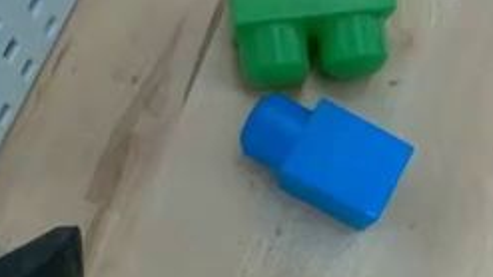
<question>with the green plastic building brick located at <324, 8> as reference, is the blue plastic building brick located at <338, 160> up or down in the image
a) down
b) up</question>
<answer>a</answer>
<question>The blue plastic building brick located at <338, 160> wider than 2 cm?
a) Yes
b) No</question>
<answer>a</answer>
